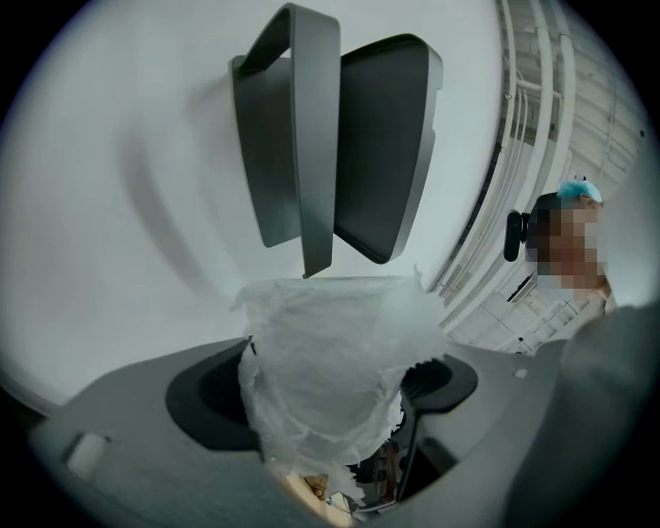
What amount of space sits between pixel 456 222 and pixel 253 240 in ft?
3.700

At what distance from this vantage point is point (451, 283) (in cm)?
156.1

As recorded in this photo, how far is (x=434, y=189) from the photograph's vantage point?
14.54 inches

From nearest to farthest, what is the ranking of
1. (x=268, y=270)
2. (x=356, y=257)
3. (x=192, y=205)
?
(x=192, y=205), (x=268, y=270), (x=356, y=257)

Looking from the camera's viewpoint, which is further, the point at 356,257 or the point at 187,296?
the point at 356,257

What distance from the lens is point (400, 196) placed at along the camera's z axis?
0.334ft

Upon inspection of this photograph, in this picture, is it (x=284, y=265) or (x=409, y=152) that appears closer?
(x=409, y=152)

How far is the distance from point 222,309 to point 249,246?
104 millimetres

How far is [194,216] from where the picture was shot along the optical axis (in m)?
0.108

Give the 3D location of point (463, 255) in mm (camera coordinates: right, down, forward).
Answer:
(1390, -73, 1330)

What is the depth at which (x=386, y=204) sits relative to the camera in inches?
4.53

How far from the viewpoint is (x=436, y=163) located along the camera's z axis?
0.989 feet

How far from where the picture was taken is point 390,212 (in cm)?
11.6

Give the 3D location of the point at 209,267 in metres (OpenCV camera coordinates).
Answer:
(-0.129, 0.006, 0.143)

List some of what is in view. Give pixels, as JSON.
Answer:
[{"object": "holder", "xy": [340, 145]}]

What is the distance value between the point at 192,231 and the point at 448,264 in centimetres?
208.8

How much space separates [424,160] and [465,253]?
180.6 cm

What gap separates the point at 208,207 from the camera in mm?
113
